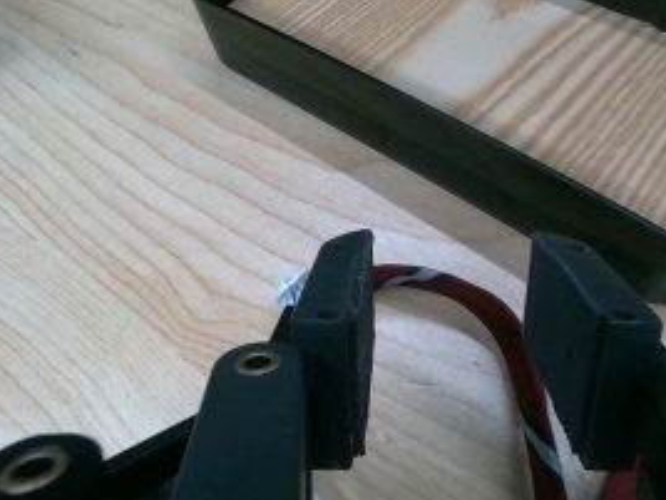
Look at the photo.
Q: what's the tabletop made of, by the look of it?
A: Light-coloured wood, or a wood-look surface
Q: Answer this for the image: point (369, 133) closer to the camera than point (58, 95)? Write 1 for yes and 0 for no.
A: 1
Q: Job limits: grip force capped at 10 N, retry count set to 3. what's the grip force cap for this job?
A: The grip force is capped at 10 N.
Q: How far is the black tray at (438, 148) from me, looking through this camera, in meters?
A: 0.153 m
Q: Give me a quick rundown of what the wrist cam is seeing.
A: The view looks down on a pale surface with wood grain. Two dark gripper fingers are in the foreground, with a dark red cord-like thing curving between them and a small whitish bit near the left finger. A dark-rimmed tray or frame with a wood-grain interior runs across the upper right.
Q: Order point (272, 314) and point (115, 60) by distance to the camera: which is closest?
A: Point (272, 314)
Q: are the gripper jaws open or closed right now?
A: Open, with a gap between them
